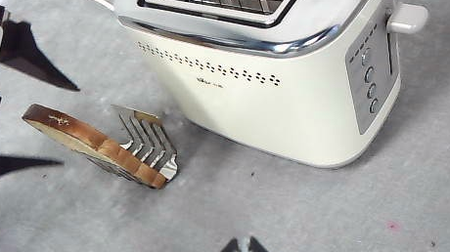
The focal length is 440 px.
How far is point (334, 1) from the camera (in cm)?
32.3
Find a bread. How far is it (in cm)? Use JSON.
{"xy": [71, 132], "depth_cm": 41.0}
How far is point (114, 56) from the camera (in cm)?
70.0
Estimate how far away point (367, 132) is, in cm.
42.2
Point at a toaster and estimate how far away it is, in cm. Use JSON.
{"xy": [267, 31], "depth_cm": 32.9}
